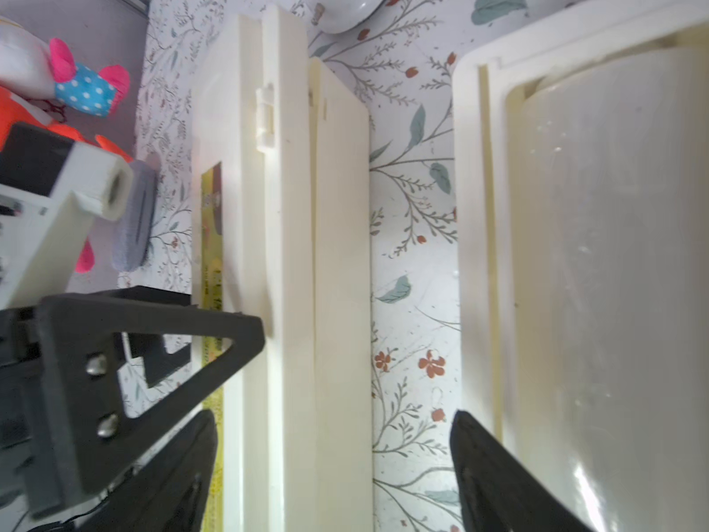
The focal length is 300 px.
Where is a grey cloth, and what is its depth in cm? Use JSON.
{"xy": [134, 224], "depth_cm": 43.8}
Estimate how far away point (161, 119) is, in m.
0.463
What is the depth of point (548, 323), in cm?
11.0
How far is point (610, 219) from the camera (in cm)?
10.2
